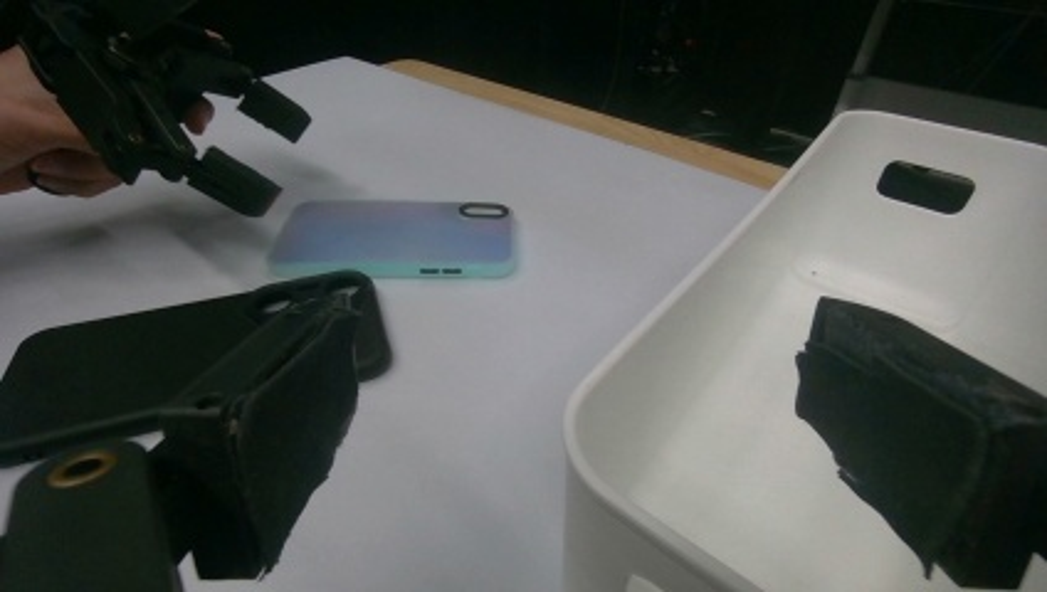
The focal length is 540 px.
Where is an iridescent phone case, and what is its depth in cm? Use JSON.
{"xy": [393, 238], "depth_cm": 34.4}
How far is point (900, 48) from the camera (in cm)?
145.0
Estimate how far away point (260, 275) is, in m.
0.313
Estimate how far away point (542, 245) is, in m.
0.343
